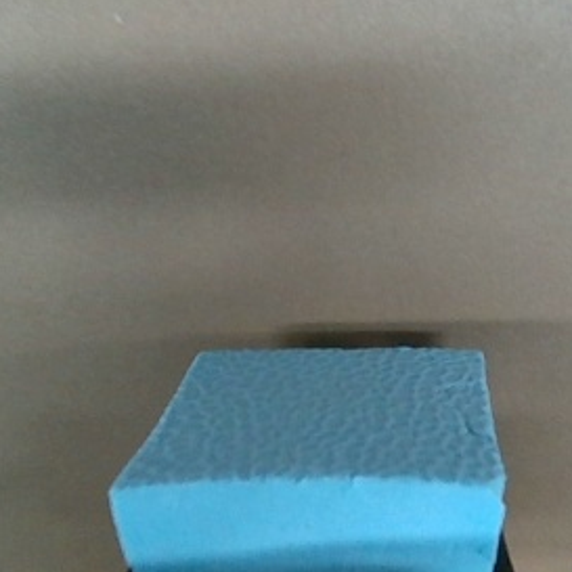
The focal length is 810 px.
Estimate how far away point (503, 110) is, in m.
0.17
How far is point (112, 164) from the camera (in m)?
0.18
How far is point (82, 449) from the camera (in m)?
0.20
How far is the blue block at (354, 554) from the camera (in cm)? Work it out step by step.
True size ≈ 5.6 cm
Edges: (124, 554), (495, 554)
Size in pixels = 495 - 124 = 371 px
Distance from the camera = focal length × true size / size in pixels = 810 × 5.6 / 371 = 12.2 cm
